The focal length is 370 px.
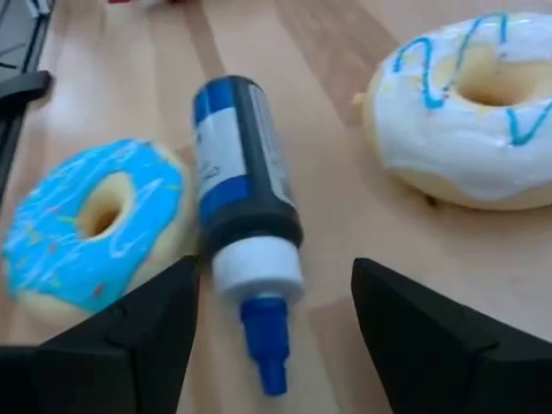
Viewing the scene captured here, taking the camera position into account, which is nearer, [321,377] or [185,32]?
[321,377]

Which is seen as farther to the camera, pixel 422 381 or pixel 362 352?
pixel 362 352

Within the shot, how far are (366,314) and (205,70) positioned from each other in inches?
7.14

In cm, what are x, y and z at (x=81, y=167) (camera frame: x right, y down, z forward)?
(-8.3, -1.7, 15.2)

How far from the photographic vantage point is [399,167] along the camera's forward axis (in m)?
0.134

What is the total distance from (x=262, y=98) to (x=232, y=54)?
8.9cm

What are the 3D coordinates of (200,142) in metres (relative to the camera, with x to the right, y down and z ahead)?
(-0.029, -0.025, 0.140)

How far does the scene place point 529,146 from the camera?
113mm

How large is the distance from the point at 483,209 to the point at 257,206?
80 millimetres

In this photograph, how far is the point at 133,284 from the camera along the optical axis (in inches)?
4.75

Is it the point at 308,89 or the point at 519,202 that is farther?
the point at 308,89

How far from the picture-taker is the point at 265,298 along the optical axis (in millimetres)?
105

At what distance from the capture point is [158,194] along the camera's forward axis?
5.25 inches

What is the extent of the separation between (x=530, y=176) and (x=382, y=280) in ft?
0.197

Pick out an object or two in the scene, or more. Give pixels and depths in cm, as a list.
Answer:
- blue bottle (239, 173): 12.3 cm

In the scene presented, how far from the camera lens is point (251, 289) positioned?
0.105 meters

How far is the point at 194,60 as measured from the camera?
235 mm

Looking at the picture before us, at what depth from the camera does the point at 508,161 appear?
0.374ft
